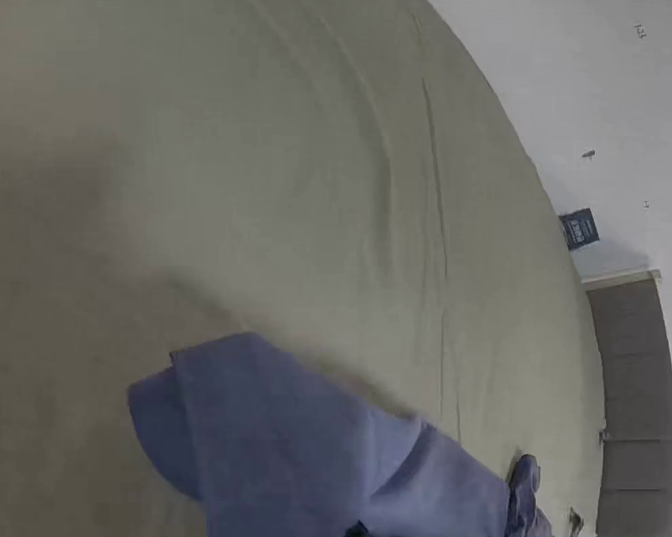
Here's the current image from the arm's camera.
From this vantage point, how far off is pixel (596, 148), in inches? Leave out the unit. 38.8
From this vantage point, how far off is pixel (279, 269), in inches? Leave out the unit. 7.9
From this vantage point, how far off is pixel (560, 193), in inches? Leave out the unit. 45.6
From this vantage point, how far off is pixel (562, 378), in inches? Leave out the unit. 26.7
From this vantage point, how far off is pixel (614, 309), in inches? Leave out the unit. 47.5
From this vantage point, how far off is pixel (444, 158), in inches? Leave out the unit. 16.6
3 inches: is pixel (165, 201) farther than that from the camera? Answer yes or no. Yes
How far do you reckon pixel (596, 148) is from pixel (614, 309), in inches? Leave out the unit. 24.2
